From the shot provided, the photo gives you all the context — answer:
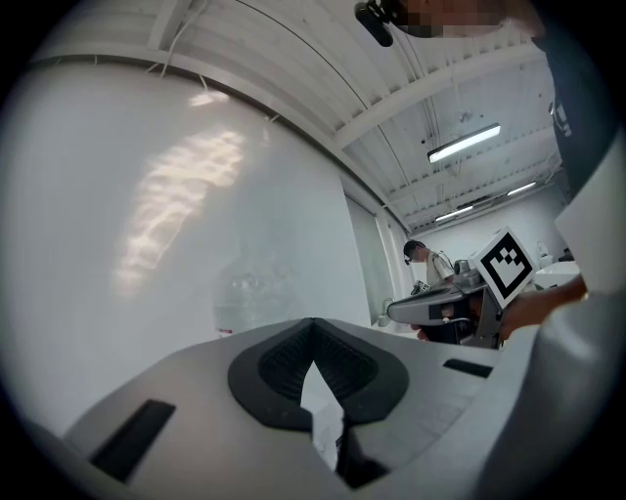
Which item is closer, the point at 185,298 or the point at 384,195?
the point at 185,298

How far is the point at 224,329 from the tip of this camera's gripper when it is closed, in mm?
394

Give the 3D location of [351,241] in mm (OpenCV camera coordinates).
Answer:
(409, -51, 1432)

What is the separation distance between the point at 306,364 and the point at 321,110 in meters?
1.91

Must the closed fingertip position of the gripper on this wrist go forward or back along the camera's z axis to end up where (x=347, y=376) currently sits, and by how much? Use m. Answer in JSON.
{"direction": "back", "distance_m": 0.047}

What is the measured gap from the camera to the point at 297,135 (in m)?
1.44

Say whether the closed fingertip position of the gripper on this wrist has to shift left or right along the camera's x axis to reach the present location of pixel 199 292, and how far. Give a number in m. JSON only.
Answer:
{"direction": "left", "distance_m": 0.421}

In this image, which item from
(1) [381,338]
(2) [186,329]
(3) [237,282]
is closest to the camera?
(1) [381,338]

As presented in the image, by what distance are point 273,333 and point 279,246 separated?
0.73 m

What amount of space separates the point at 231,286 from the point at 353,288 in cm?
95.1

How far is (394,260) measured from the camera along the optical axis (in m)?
2.61

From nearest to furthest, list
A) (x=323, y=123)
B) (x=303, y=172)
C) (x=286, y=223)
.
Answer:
(x=286, y=223) < (x=303, y=172) < (x=323, y=123)

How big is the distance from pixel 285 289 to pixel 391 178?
9.028ft

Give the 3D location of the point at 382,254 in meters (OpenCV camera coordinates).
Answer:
(1.322, 0.140, 2.532)

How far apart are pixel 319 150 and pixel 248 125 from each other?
3.313ft

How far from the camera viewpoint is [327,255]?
1.07 metres

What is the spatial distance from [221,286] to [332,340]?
588 millimetres

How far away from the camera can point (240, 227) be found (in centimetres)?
66.6

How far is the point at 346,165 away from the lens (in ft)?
5.97

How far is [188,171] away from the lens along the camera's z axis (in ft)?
1.77

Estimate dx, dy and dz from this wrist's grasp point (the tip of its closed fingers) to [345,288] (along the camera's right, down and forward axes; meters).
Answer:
(0.267, 0.272, 0.995)

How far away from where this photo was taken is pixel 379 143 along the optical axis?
166.8 cm

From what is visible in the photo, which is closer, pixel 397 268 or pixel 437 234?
pixel 397 268

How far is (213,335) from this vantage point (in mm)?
440

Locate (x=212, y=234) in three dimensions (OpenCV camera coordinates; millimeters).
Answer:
(-415, -51, 563)

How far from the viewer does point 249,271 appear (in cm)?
63.2

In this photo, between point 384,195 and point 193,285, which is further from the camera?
point 384,195
